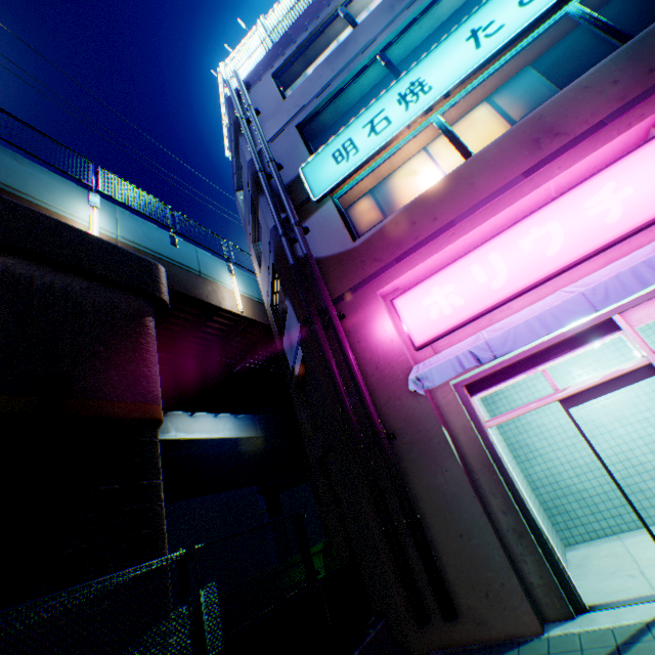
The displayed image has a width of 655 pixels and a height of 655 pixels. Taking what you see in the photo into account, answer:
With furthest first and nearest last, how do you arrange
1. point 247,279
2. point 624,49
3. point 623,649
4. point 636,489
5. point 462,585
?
point 247,279 → point 636,489 → point 624,49 → point 462,585 → point 623,649

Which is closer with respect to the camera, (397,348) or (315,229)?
(397,348)

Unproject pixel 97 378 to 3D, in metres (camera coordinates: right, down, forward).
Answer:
(-4.34, 0.96, 6.19)

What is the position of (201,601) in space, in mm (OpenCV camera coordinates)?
(-1600, 3465, 4145)

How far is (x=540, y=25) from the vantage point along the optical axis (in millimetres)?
6133

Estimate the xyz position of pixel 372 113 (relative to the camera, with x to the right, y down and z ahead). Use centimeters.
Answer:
(104, -502, 767)

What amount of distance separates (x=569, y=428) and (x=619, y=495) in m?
1.38

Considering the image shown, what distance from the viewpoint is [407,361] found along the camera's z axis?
581cm

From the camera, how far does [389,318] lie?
20.5 feet

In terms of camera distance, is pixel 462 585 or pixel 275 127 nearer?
pixel 462 585

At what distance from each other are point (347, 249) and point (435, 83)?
12.8 feet

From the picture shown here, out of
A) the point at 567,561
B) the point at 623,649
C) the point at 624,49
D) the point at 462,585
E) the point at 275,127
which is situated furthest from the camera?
the point at 275,127

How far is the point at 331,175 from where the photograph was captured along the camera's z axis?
7883 mm

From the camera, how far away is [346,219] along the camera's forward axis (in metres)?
8.20

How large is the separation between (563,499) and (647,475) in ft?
4.99

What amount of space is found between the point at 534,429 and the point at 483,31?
8.40 m

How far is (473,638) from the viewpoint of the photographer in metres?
4.38

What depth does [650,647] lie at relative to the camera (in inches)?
126

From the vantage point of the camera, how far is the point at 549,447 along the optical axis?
7121mm

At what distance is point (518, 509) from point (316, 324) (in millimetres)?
4453

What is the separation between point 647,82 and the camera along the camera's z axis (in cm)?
490

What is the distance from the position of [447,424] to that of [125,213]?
10.8 metres

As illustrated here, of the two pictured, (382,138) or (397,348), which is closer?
(397,348)
